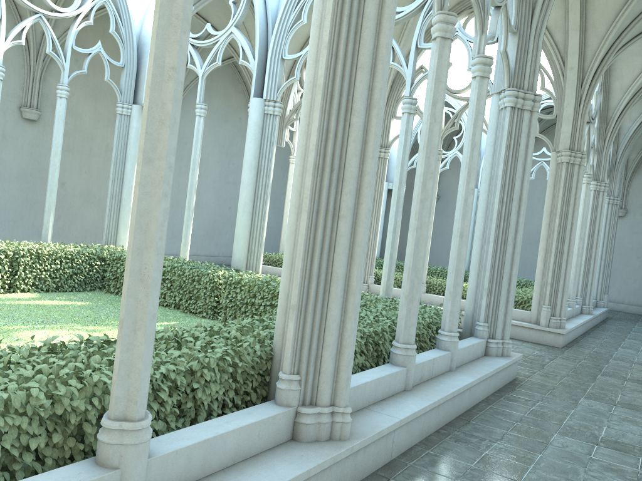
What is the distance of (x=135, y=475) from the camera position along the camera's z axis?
266 cm

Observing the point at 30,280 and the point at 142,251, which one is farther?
the point at 30,280

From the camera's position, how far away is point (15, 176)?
14618mm

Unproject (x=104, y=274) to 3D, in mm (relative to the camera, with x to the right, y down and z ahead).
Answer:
(-4324, 670, 11099)

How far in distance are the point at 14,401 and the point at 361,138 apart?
2610mm

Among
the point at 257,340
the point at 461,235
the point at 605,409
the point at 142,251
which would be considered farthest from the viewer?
the point at 605,409

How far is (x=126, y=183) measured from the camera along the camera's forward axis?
40.4 ft

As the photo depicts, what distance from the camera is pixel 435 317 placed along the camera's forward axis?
7136mm

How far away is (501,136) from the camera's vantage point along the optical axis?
778 centimetres

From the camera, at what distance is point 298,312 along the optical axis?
12.6 ft

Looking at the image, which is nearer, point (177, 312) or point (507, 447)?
point (507, 447)

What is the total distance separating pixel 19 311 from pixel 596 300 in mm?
17018

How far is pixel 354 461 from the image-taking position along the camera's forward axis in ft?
13.2

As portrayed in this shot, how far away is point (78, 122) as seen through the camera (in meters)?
15.9

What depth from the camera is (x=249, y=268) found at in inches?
406

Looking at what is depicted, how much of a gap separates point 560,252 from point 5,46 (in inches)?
452

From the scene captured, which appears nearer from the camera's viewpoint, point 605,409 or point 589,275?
point 605,409

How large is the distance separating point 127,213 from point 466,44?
26.2 ft

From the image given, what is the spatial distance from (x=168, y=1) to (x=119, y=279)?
361 inches

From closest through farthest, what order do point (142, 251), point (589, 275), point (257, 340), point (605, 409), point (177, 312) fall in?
point (142, 251) < point (257, 340) < point (605, 409) < point (177, 312) < point (589, 275)

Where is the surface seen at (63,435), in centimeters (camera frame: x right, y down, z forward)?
(-135, 102, 291)

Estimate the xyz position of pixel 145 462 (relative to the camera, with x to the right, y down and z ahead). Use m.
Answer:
(-0.86, 1.08, 2.71)

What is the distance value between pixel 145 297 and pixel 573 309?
45.2ft
